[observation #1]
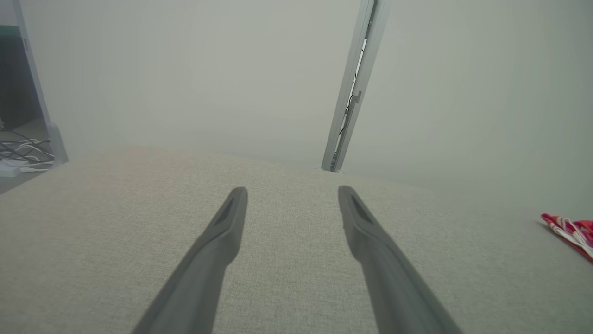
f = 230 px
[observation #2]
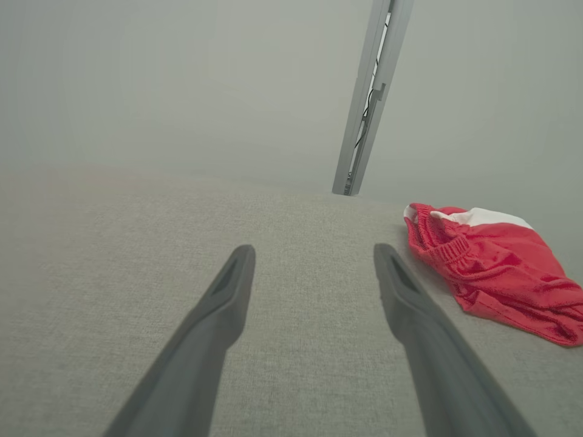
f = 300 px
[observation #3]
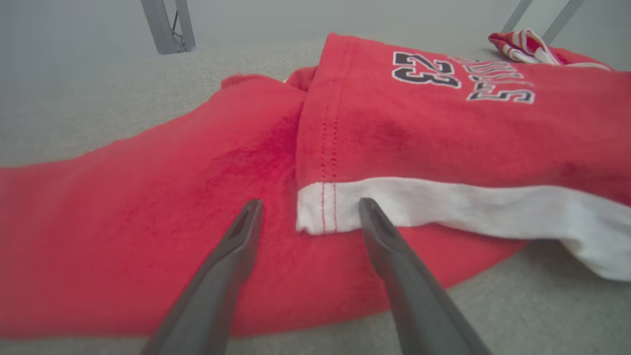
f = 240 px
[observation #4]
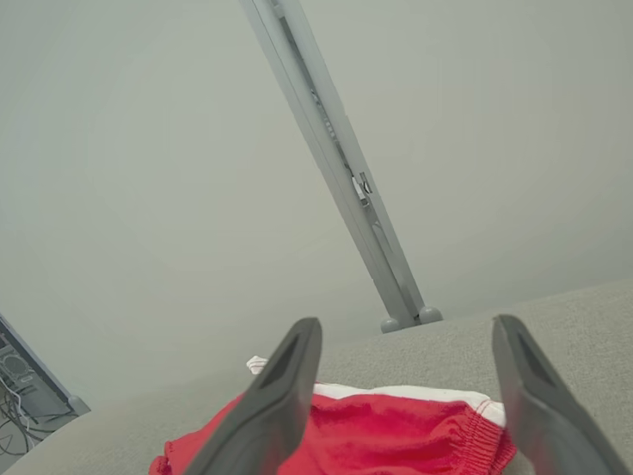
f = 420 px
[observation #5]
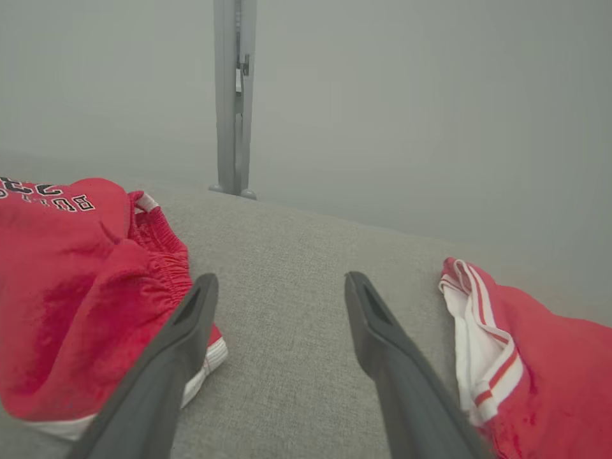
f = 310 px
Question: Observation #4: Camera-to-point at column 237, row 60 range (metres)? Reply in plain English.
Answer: 0.71 m, roughly.

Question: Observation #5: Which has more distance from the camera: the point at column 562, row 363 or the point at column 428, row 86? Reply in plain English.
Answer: Looks like the point at column 428, row 86.

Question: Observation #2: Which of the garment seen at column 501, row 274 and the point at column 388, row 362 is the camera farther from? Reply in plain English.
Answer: The garment seen at column 501, row 274, by depth.

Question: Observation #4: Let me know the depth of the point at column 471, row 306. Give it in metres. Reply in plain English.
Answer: Looks like 0.69 m.

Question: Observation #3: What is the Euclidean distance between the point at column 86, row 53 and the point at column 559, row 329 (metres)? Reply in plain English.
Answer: Best guess: 0.65 m.

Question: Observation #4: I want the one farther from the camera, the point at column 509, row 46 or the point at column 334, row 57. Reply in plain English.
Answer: The point at column 334, row 57 is more distant.

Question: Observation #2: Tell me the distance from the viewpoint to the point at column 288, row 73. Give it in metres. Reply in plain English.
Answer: Close to 0.62 m.

